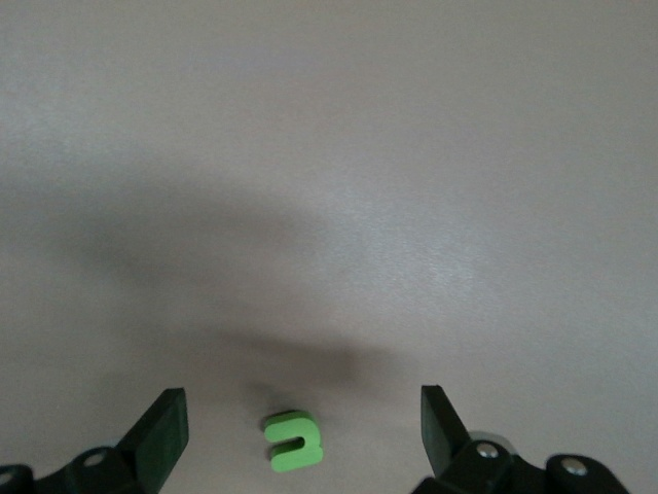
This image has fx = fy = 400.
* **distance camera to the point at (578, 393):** 20.0 cm
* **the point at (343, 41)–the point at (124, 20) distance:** 9.7 cm
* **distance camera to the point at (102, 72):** 17.3 cm
